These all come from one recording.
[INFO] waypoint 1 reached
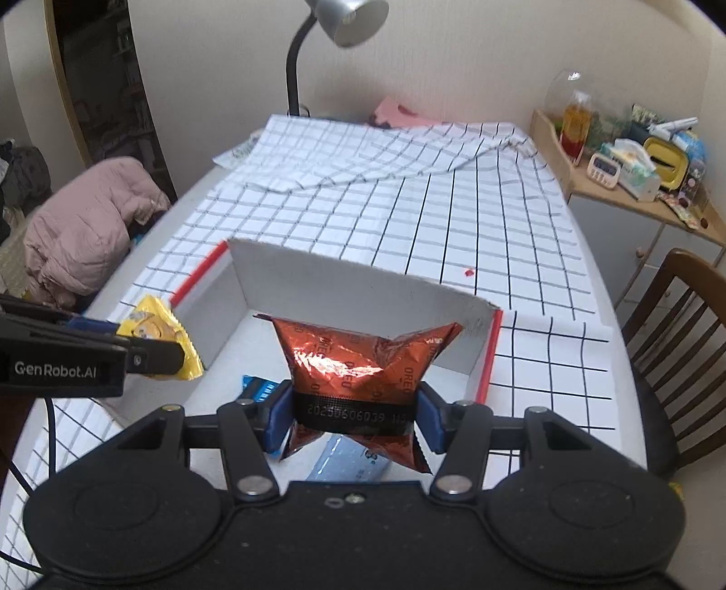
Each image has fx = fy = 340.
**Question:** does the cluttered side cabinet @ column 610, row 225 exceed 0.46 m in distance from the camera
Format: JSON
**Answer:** {"value": true}

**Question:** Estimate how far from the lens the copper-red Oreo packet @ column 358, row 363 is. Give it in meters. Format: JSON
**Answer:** {"value_m": 0.13}

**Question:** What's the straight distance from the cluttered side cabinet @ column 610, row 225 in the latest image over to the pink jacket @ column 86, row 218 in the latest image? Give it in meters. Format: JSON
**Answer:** {"value_m": 1.39}

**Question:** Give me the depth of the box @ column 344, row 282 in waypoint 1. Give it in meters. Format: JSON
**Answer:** {"value_m": 0.32}

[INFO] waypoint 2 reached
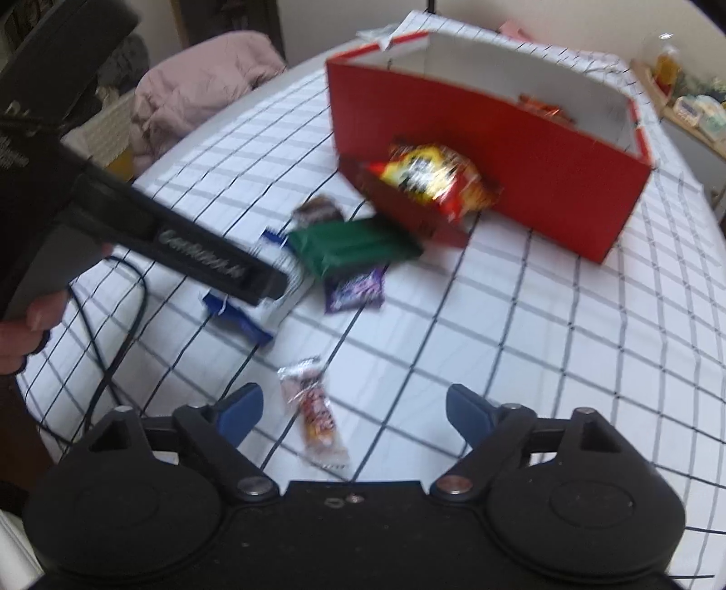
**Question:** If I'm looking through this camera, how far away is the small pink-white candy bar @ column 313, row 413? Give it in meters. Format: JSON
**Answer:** {"value_m": 0.18}

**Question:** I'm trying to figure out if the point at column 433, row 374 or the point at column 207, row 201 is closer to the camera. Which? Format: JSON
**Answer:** {"value": "point at column 433, row 374"}

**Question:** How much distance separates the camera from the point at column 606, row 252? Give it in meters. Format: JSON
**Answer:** {"value_m": 0.22}

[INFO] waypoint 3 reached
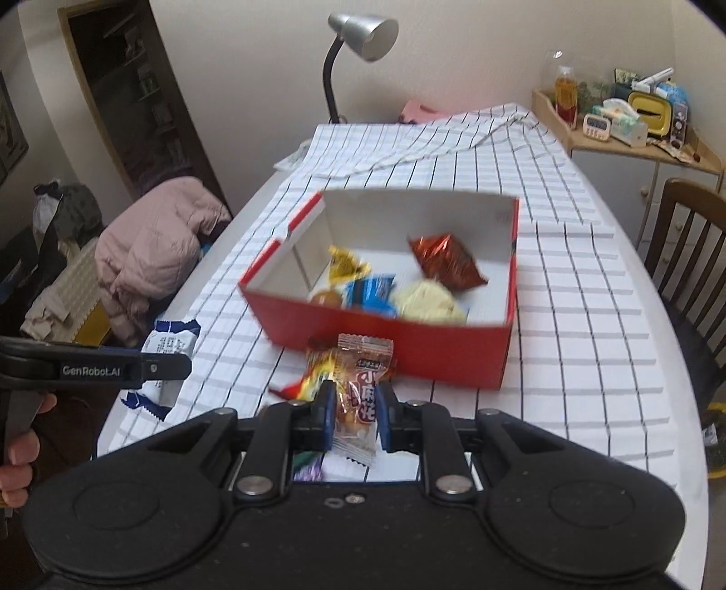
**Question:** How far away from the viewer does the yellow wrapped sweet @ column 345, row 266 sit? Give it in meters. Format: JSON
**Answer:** {"value_m": 0.48}

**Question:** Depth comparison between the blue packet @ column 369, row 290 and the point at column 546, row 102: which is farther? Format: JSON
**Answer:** {"value": "point at column 546, row 102"}

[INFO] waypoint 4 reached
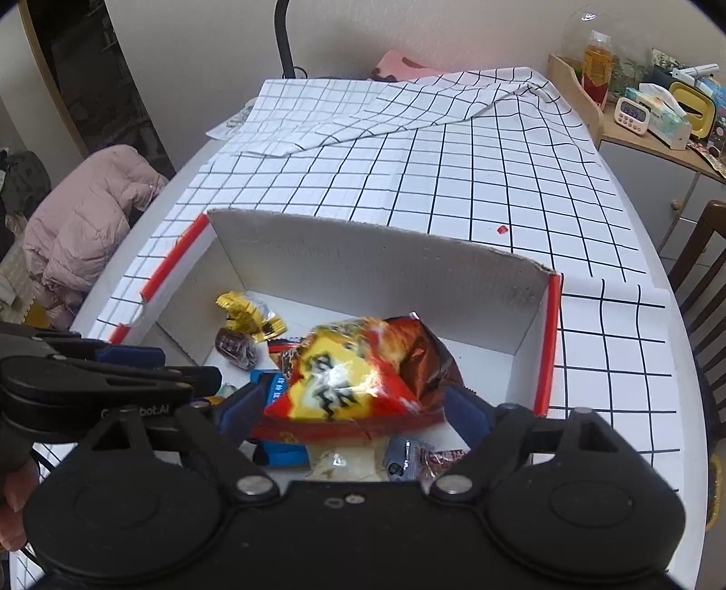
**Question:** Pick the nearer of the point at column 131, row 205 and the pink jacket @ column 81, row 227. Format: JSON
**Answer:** {"value": "pink jacket @ column 81, row 227"}

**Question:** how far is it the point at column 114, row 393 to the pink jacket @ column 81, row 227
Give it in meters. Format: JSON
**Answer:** {"value_m": 0.94}

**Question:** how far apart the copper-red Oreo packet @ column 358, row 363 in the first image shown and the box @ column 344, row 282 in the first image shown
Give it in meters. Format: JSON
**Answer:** {"value_m": 0.19}

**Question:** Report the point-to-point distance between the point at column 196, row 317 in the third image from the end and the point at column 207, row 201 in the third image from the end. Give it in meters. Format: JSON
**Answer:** {"value_m": 0.14}

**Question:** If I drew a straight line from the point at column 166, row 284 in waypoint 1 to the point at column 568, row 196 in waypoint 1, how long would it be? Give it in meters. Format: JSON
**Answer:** {"value_m": 0.76}

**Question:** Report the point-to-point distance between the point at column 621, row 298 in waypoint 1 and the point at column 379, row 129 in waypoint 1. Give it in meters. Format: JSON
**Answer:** {"value_m": 0.80}

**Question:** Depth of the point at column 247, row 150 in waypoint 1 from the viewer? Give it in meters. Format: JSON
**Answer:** {"value_m": 0.75}

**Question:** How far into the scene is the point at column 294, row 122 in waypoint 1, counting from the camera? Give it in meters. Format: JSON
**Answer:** {"value_m": 0.73}

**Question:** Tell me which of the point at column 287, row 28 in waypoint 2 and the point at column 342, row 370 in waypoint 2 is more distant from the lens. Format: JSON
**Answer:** {"value": "point at column 287, row 28 in waypoint 2"}

